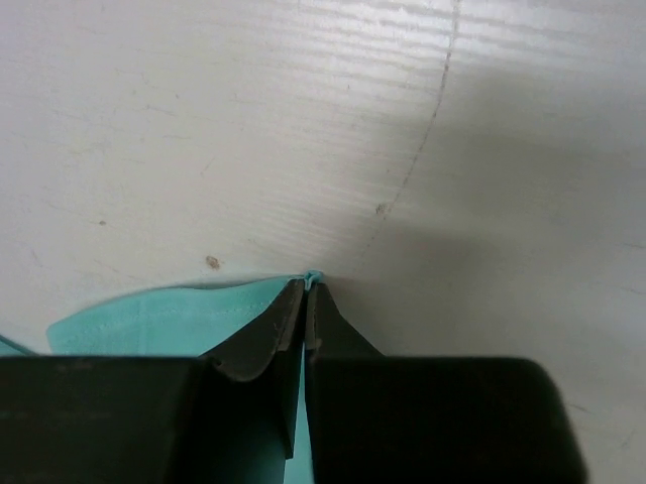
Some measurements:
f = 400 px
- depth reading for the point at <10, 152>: 17.5 cm
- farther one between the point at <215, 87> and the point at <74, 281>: The point at <74, 281>
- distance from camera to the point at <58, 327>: 19.9 cm
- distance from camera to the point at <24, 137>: 17.0 cm
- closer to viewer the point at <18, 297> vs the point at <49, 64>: The point at <49, 64>
